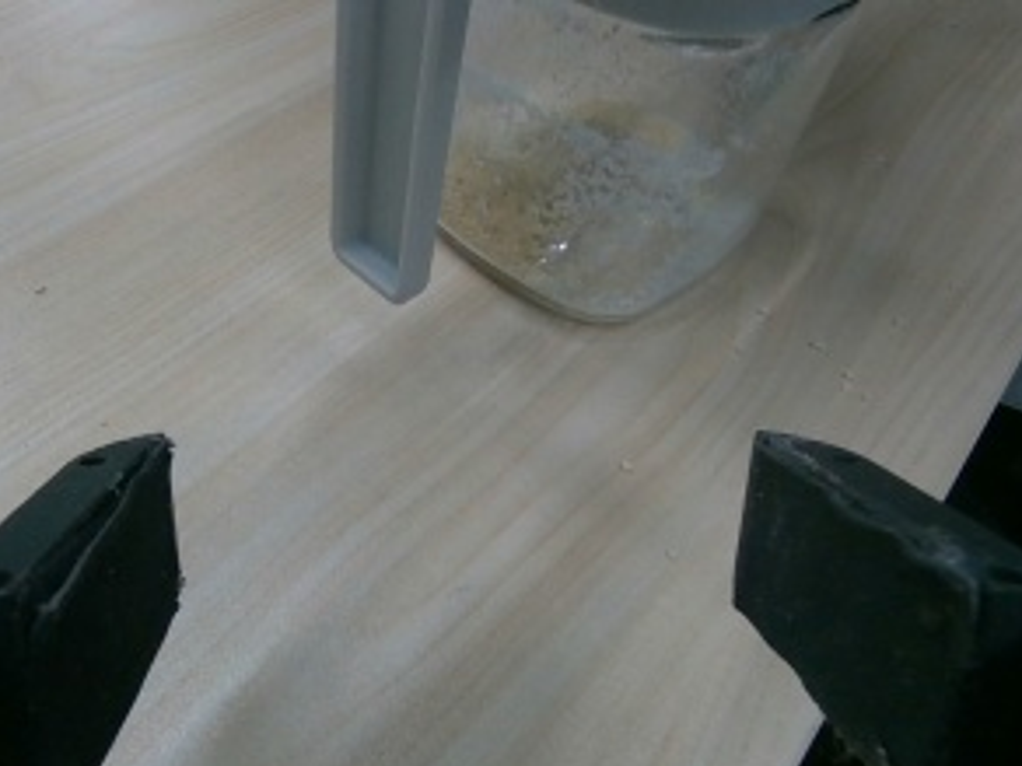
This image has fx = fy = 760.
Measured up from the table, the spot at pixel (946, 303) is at 0.0 cm.
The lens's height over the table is 12.6 cm.
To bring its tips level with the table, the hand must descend 3.1 cm.
